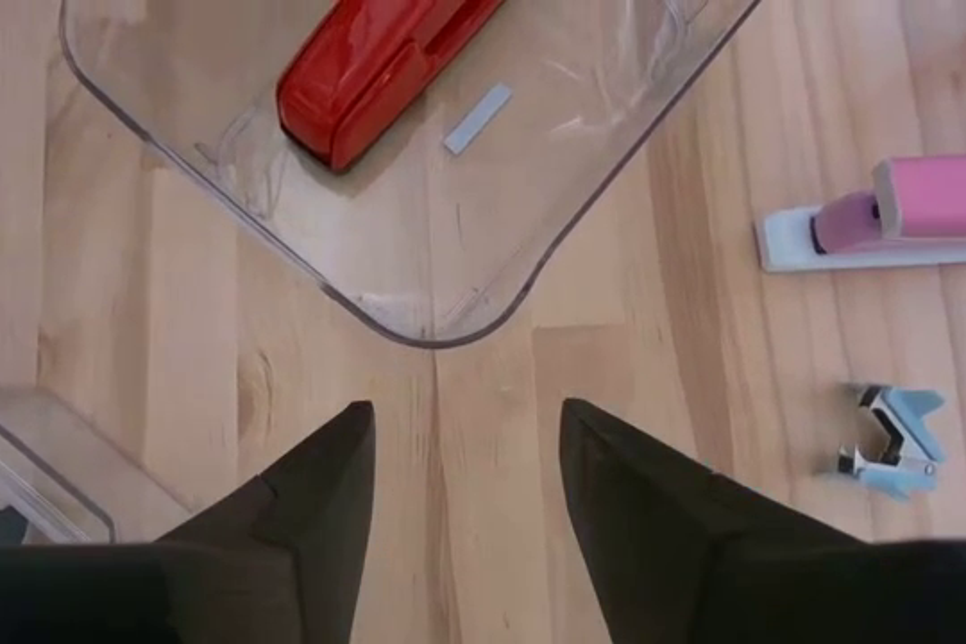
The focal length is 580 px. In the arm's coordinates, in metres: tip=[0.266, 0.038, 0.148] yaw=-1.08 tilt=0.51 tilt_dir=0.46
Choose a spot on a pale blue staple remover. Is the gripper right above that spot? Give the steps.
Pale blue staple remover: at (891, 435)
Going straight down, the gripper lands at: (433, 417)
Error right in the image: about 0.211 m
Error up in the image: about -0.007 m
Image right, in the arm's axes = (cos(yaw), sin(yaw)) = (cos(-1.08), sin(-1.08)) = (0.471, -0.882)
Image up, in the arm's axes = (-sin(yaw), cos(yaw)) = (0.882, 0.471)
Move = error right * image right + error up * image up = 0.211 * (0.471, -0.882) + (-0.007) * (0.882, 0.471) = (0.093, -0.189) m
Goal = tip + move = (0.266, 0.038) + (0.093, -0.189) = (0.359, -0.151) m
Length of the move = sqrt(0.093^2 + (-0.189)^2) = 0.211 m
Lined up (within 0.02 m)? 0.211 >= 0.02, so no
